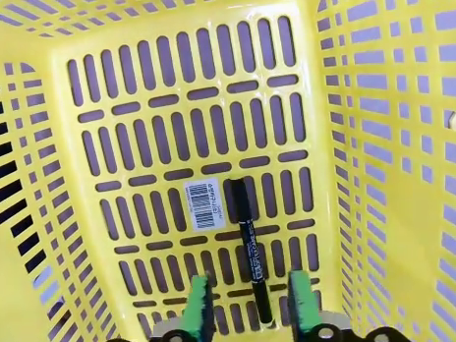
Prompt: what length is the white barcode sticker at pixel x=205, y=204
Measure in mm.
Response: 38 mm

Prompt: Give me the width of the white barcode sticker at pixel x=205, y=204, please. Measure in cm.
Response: 2.5 cm

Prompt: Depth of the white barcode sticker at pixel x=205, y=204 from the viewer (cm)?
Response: 25.9 cm

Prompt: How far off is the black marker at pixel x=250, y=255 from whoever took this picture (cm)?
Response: 26.0 cm

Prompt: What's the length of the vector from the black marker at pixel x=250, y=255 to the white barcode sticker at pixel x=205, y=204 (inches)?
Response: 1.9 in

